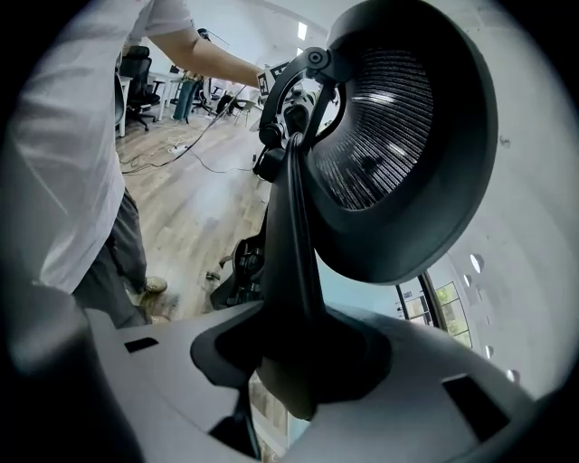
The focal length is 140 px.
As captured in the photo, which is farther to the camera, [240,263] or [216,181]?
[216,181]

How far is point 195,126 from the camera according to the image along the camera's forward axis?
2.239 metres

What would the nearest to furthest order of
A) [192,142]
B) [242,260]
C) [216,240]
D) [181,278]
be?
1. [242,260]
2. [181,278]
3. [216,240]
4. [192,142]

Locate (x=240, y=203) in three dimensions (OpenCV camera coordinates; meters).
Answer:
(-0.664, -0.381, 1.713)

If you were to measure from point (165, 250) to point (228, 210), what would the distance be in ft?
2.689

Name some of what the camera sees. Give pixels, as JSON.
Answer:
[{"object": "frame bar", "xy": [294, 236]}]

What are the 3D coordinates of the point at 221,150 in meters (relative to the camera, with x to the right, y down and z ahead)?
(-1.319, -1.548, 2.202)

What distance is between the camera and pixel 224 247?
1272mm

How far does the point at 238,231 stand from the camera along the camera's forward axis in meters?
1.462

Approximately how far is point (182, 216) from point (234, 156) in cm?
168.8

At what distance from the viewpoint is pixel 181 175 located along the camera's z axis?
1430mm

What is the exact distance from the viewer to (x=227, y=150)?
2.303m

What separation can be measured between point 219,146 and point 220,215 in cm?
182.8

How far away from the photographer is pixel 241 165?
7.301ft

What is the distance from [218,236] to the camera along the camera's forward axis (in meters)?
1.299

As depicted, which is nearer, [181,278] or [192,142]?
[181,278]

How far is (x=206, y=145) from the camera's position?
2.068 m

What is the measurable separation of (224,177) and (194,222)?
93.9cm
